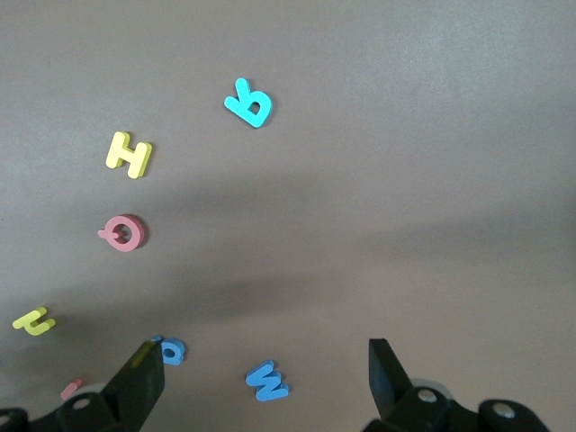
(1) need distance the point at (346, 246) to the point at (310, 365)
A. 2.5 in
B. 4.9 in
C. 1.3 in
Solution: B
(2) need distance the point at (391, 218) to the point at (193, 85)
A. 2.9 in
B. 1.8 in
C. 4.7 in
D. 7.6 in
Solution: D
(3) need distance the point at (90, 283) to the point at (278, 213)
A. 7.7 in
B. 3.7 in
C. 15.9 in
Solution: A
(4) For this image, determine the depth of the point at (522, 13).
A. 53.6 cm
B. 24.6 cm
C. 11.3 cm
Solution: B
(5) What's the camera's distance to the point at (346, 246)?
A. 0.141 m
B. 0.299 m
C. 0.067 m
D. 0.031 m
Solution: B
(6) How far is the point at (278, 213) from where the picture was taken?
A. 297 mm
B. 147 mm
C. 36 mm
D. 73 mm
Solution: A
